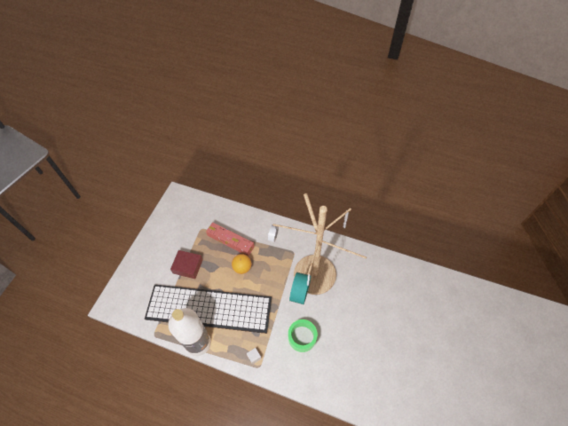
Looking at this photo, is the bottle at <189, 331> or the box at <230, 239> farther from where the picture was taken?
the box
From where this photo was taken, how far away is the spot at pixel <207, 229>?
roughly 160 cm
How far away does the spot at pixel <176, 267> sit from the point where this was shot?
roughly 151 cm
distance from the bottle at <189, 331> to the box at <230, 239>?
roughly 46 cm
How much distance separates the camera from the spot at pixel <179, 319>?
roughly 115 cm
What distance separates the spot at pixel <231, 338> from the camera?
roughly 142 cm
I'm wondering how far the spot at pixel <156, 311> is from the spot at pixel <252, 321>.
roughly 34 cm
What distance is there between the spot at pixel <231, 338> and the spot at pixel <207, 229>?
roughly 43 cm
